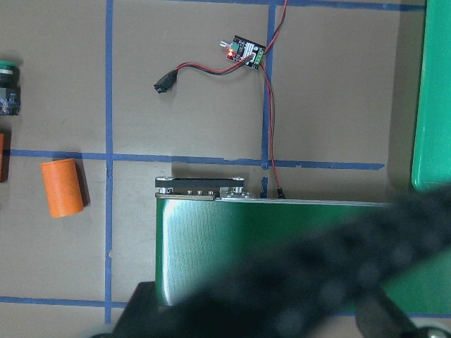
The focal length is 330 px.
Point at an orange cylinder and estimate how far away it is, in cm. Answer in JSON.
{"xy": [60, 177], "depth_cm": 47.3}
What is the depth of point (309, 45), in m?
0.489
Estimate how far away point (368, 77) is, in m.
0.494
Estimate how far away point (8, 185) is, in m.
0.513
